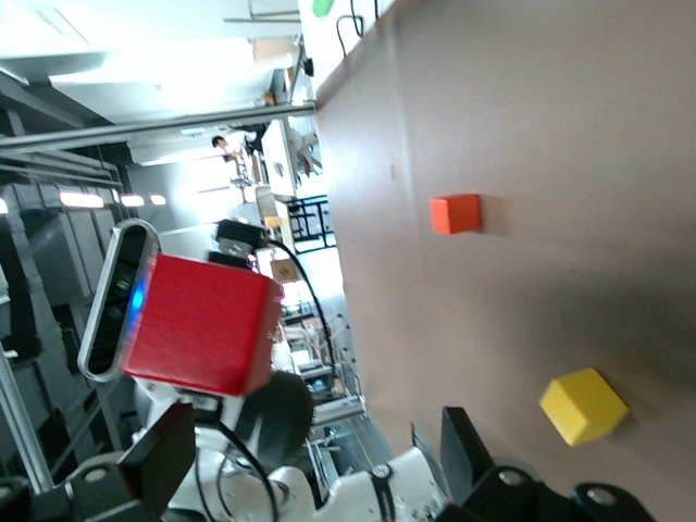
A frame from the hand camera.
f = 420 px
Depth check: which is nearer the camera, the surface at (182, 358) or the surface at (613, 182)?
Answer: the surface at (182, 358)
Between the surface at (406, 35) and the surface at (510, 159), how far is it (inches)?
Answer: 13.1in
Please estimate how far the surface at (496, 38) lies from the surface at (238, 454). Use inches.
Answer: 19.6in
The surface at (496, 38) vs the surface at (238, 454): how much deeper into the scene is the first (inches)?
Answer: 5.5in
